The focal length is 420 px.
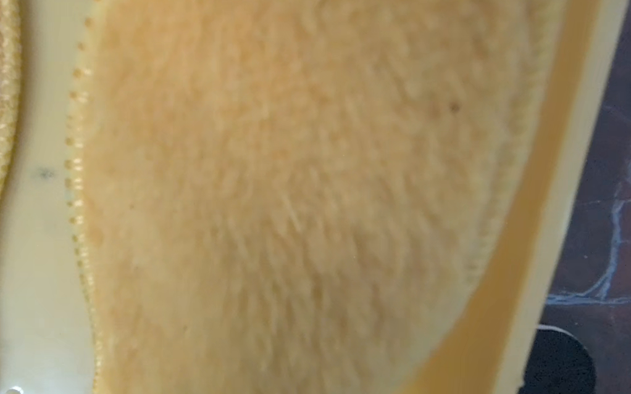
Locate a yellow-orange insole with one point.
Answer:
(300, 145)

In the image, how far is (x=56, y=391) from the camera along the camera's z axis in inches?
5.23

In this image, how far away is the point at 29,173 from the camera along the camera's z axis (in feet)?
0.40

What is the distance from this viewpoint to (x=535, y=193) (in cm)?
10.5

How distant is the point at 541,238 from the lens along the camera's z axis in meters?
0.10

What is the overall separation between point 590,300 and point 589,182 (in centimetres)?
5.1

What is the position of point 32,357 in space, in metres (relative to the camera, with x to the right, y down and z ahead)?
(-0.098, 0.052, 0.128)

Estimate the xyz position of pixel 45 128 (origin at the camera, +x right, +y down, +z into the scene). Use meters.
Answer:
(-0.087, -0.021, 0.121)

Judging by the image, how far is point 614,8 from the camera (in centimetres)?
10.0

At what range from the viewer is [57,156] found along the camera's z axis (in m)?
0.12

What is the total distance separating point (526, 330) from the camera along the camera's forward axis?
0.11 m

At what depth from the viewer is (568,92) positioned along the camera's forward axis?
0.325 feet
